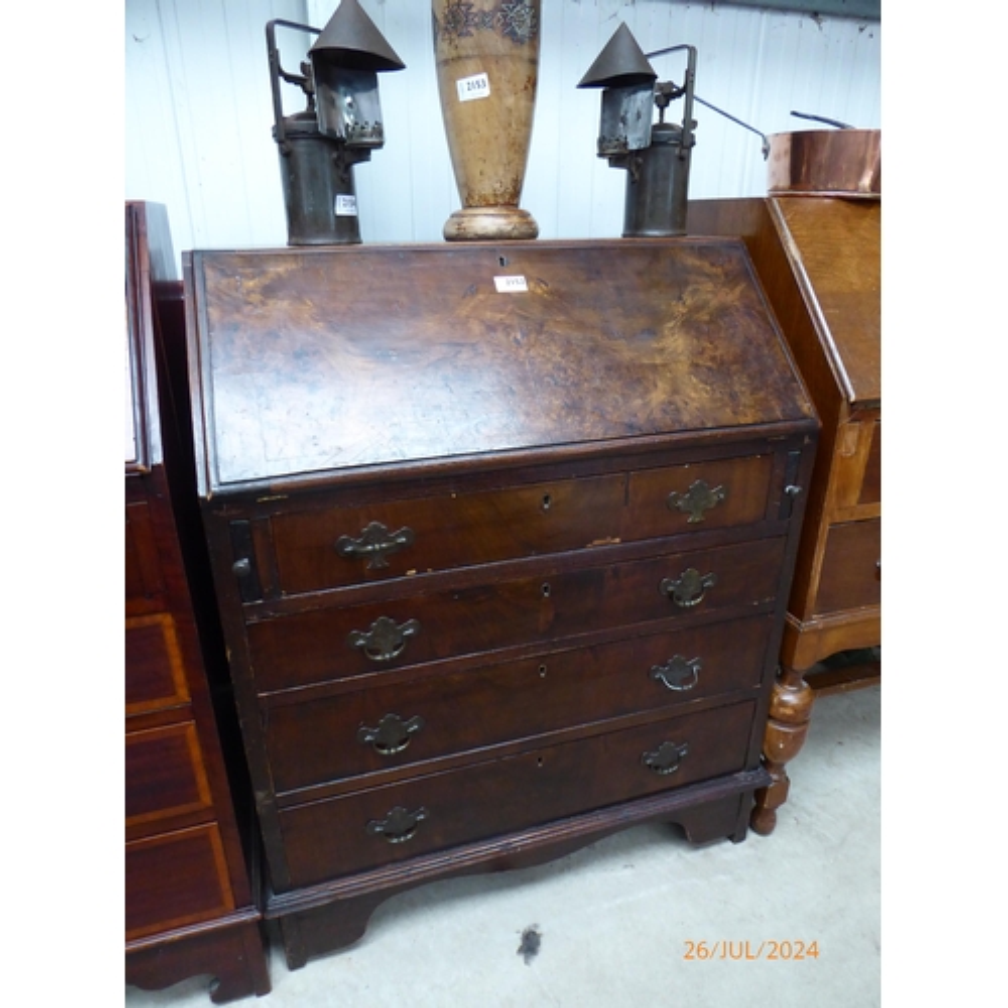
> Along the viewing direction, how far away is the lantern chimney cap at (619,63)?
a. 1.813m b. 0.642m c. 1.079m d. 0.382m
c
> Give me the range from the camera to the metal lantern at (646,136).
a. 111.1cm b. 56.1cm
a
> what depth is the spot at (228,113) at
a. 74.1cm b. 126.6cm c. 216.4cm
b
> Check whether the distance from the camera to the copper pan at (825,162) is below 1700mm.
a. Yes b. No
a
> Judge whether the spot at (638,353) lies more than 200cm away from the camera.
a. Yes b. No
b
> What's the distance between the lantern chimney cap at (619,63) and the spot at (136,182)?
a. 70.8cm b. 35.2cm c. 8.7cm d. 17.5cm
a
